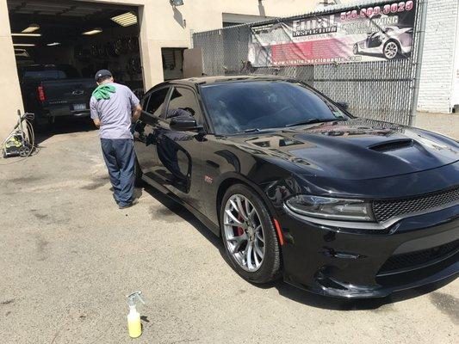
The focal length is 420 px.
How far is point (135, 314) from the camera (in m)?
2.76
